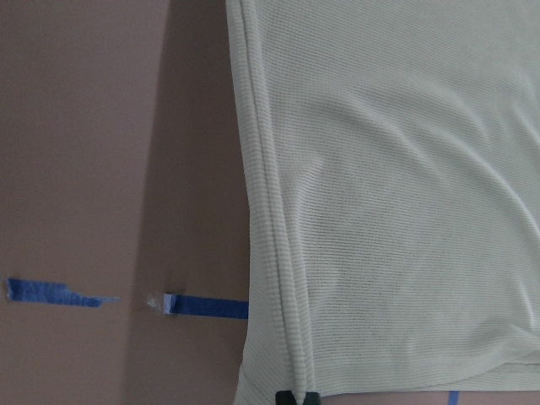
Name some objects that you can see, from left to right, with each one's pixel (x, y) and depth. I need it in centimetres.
blue tape strip: [18, 290], 18.2 cm
blue tape strip: [173, 304], 21.0 cm

